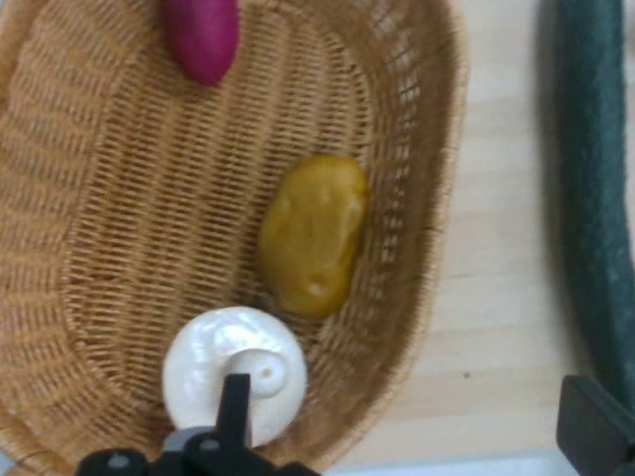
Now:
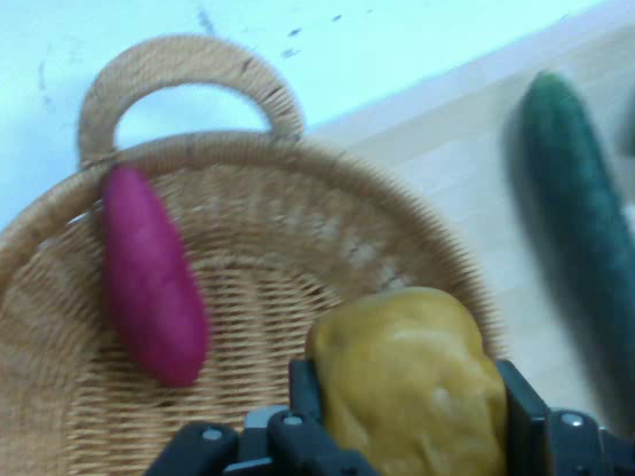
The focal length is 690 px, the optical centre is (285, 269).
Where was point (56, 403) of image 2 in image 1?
[104, 73]
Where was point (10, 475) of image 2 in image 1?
[54, 106]
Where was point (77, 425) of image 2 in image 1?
[115, 94]
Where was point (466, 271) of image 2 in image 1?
[452, 32]
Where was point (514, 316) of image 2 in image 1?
[496, 118]
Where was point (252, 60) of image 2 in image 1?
out of view
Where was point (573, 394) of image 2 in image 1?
[520, 193]
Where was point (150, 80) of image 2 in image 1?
out of view
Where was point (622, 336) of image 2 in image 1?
[576, 148]
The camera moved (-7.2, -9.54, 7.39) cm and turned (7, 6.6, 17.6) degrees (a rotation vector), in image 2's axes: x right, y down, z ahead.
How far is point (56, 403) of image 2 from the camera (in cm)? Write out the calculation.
In image 1: (104, 73)
Lens distortion: small
Without the rotation = (104, 73) rotated by (-7, -6.6, -17.6) degrees = (-18, 231)
Shift in y = 231 - 403 = -172 px
Pixels from centre = 231 - 269 = -38 px
Depth = (focal length · move down - pixels from centre · move ahead) / shift = (690 · (-9.54) - (-38) · 7.39) / (-172) = (-6582.6 - (-280.82)) / (-172) = -6301.78 / (-172) = 36.6 cm
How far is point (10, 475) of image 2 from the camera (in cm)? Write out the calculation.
In image 1: (54, 106)
Lens distortion: small
Without the rotation = (54, 106) rotated by (-7, -6.6, -17.6) degrees = (-61, 278)
Shift in y = 278 - 475 = -197 px
Pixels from centre = 278 - 269 = 9 px
Depth = (focal length · move down - pixels from centre · move ahead) / shift = (690 · (-9.54) - 9 · 7.39) / (-197) = (-6582.6 - 66.51) / (-197) = -6649.11 / (-197) = 33.8 cm
